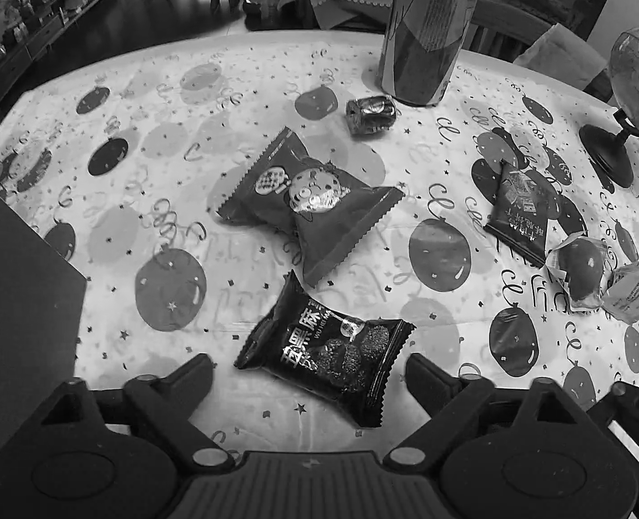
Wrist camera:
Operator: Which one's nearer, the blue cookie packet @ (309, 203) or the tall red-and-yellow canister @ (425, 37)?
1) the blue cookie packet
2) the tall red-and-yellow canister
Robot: 1
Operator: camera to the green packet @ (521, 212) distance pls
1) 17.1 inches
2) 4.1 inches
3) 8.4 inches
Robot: 3
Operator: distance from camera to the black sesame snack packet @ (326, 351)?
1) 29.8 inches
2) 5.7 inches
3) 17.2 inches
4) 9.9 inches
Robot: 2
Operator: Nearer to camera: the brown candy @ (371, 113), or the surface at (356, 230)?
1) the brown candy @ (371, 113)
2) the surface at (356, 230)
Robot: 2
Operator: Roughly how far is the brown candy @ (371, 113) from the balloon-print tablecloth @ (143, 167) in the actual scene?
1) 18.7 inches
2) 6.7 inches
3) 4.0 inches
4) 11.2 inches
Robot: 2
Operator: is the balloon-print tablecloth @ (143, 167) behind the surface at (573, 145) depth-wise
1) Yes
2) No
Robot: 2
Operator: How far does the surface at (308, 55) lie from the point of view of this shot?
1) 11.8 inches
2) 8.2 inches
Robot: 1
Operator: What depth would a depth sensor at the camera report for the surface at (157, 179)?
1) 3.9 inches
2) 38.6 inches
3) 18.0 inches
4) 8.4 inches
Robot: 4
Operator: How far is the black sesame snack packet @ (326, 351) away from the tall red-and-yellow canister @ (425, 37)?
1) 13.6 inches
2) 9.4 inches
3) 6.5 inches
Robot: 2
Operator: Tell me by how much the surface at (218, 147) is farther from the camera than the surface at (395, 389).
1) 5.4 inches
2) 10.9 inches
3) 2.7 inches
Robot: 3
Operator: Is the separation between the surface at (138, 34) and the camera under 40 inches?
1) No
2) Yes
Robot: 1
